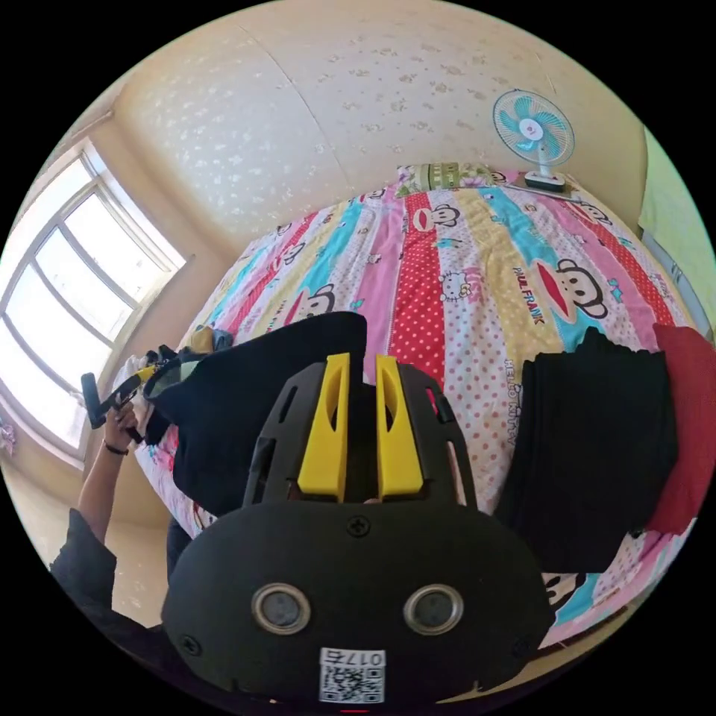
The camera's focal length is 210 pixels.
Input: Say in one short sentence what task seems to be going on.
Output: Someone seems to be folding clothes on a bed using hand-held grippers.
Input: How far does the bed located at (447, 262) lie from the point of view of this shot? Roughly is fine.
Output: 0.44 metres
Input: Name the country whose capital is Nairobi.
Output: Kenya
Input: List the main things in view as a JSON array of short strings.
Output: ["bed", "patterned bedsheet", "electric fan", "black garments", "red cloth", "window", "hand-held grippers", "person's arm"]
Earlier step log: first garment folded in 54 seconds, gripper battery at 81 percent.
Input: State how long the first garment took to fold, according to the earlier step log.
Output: 54 seconds
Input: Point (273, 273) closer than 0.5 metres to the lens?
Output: no
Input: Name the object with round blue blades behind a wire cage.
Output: An electric fan
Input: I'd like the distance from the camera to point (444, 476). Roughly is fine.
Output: 0.06 metres
